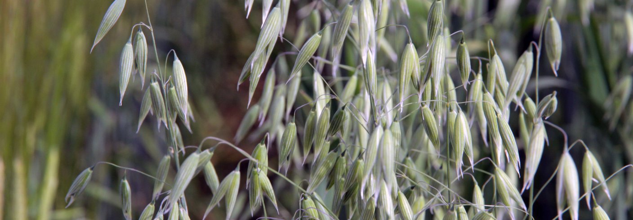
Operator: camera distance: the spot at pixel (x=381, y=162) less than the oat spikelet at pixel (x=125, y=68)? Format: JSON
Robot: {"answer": true}
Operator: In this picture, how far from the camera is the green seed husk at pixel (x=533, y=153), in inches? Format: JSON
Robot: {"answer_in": 8}
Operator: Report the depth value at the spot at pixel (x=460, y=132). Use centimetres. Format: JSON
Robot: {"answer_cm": 21}
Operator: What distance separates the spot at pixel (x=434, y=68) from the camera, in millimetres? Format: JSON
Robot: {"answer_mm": 203}
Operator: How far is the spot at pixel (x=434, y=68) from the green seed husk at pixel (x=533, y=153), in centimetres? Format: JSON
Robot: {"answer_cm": 4}
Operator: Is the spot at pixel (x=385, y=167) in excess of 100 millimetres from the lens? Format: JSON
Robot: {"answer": true}
